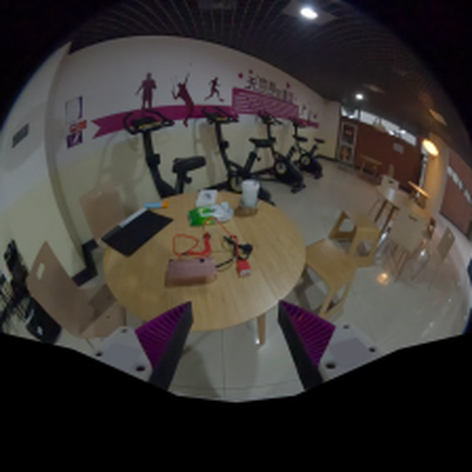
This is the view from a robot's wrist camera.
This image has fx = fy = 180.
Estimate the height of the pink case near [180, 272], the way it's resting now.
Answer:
3.3cm
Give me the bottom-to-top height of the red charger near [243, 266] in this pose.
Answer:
1.9cm
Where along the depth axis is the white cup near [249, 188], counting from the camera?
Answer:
87.8cm
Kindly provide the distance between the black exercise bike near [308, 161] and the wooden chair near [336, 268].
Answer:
398.8cm
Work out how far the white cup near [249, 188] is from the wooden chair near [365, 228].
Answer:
137.9cm
